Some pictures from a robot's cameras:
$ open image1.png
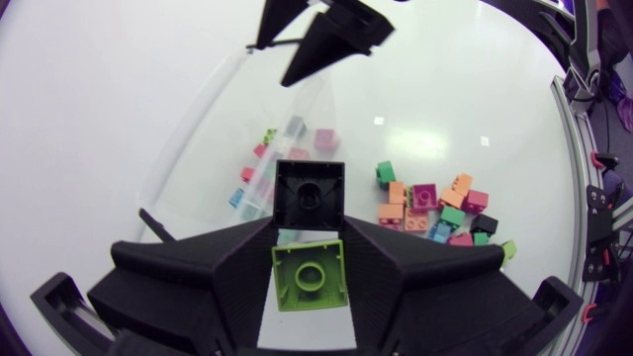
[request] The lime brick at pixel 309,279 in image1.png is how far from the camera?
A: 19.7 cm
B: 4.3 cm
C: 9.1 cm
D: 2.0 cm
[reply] C
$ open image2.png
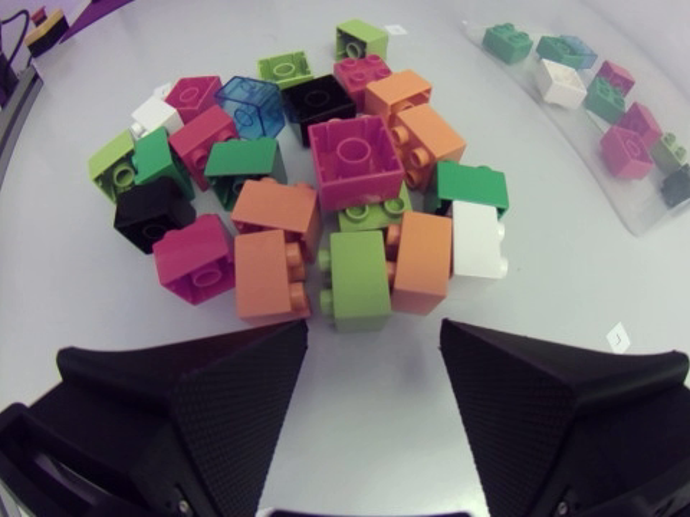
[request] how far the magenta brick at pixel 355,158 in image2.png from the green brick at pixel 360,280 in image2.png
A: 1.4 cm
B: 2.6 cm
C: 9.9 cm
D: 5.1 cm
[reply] D
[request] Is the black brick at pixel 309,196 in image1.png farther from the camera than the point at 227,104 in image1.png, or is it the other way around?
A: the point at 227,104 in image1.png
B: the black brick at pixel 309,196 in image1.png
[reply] A
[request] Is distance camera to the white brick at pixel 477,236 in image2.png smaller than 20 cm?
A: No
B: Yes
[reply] B
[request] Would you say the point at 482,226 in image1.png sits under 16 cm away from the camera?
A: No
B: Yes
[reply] A
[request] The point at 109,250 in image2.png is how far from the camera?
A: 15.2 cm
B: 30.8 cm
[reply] A
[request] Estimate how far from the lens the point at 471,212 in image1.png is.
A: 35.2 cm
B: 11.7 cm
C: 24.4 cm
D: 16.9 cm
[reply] C
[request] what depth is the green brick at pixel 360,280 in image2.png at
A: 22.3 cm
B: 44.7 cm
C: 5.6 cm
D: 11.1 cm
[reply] D
